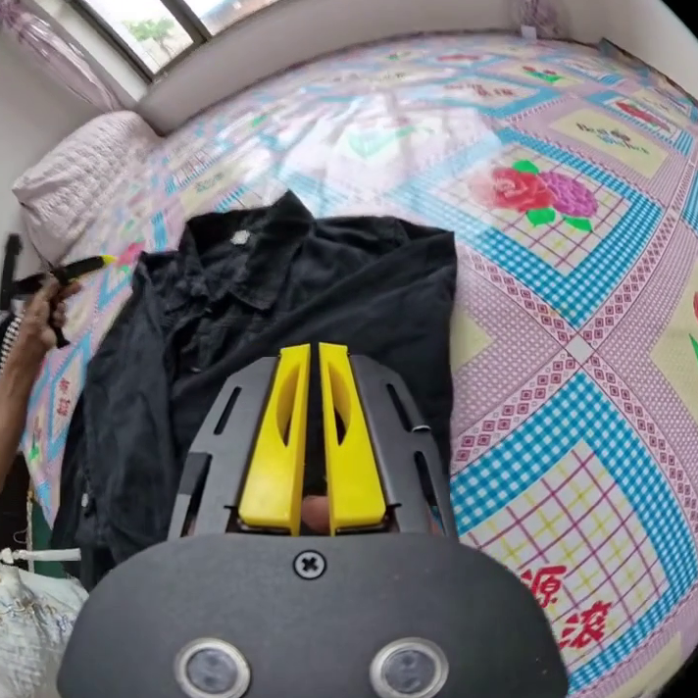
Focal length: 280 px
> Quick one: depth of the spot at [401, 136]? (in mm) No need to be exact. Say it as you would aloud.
Three hundred ninety-four millimetres
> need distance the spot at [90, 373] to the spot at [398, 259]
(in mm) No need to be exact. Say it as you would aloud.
Five hundred twelve millimetres
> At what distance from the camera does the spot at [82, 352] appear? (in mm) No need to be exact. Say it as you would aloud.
Four hundred seventy millimetres
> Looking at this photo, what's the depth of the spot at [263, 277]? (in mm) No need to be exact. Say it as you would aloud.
Three hundred four millimetres
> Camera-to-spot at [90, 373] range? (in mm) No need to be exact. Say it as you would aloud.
Three hundred forty-seven millimetres
